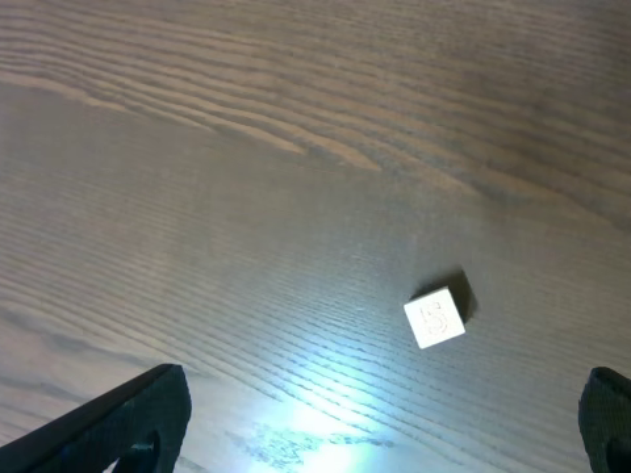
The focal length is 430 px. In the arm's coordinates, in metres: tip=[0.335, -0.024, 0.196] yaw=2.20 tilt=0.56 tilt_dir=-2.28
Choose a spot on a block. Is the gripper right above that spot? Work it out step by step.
Block: pixel (431, 310)
Spot straight below the gripper: (419, 315)
Error right in the image ≈ 0.008 m
Error up in the image ≈ 0.004 m
Image right, in the arm's axes = (cos(yaw), sin(yaw)) = (cos(2.20), sin(2.20)) = (-0.589, 0.808)
Image up, in the arm's axes = (-sin(yaw), cos(yaw)) = (-0.808, -0.589)
Move = error right * image right + error up * image up = 0.008 * (-0.589, 0.808) + 0.004 * (-0.808, -0.589) = (-0.008, 0.004) m
New position = tip + move = (0.335, -0.024) + (-0.008, 0.004) = (0.327, -0.020) m
Distance to move = sqrt((-0.008)^2 + 0.004^2) = 0.009 m
Lined up (within 0.02 m)? 0.009 < 0.02, so yes
